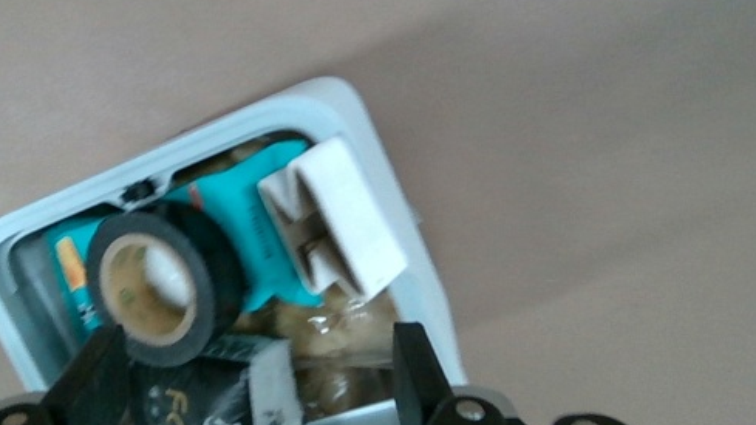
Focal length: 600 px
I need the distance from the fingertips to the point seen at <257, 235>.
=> 4.9 cm
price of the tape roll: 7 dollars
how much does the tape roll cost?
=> 7 dollars
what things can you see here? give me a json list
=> ["pale plastic container", "roll of black tape", "teal packet", "small white box", "black packet with gold lettering", "clear plastic packaging", "black gripper fingers", "plain beige surface"]
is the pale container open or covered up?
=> it's open, with the stuff inside showing.
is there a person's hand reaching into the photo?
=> no, there isn't
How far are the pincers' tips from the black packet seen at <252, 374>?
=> 6.1 cm
